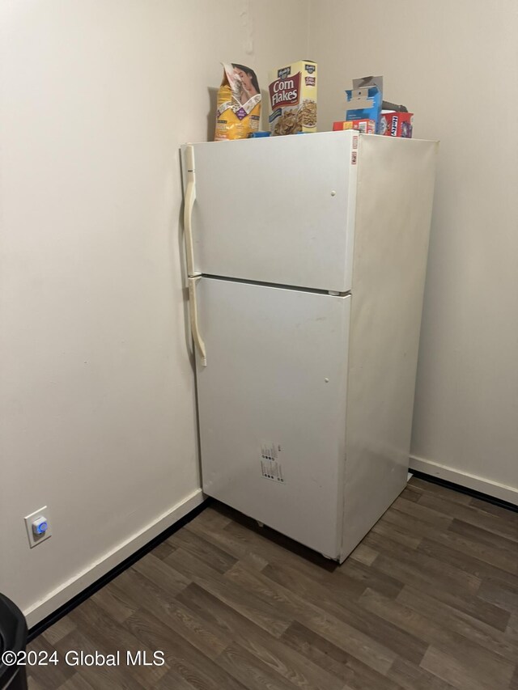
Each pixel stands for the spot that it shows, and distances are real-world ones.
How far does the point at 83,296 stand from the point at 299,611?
125 cm

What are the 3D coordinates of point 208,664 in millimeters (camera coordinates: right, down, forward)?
(-152, 962, 1502)

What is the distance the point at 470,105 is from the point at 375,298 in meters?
0.86

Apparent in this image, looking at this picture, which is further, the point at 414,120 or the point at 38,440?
the point at 414,120

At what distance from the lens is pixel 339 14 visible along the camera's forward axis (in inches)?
83.2

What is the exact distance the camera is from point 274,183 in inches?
61.4

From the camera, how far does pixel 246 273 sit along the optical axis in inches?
67.7

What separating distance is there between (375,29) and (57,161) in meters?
1.42

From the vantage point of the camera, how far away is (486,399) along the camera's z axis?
2.11m

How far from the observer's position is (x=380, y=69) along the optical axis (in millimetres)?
2051

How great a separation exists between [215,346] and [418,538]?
111cm

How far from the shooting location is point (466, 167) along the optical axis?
1.93 metres

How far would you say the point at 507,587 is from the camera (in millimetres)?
1744

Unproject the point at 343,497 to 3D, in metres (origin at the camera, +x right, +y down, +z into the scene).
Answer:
(0.30, 0.53, 1.75)

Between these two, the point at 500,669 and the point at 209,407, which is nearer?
the point at 500,669

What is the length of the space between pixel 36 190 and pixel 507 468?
6.78 feet

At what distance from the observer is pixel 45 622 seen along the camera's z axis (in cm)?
164

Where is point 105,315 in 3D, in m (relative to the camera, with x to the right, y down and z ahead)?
(-0.51, -0.10, 1.65)

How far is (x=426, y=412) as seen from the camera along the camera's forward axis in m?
2.30

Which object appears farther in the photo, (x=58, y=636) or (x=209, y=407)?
(x=209, y=407)

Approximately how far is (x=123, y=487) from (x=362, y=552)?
0.94 metres
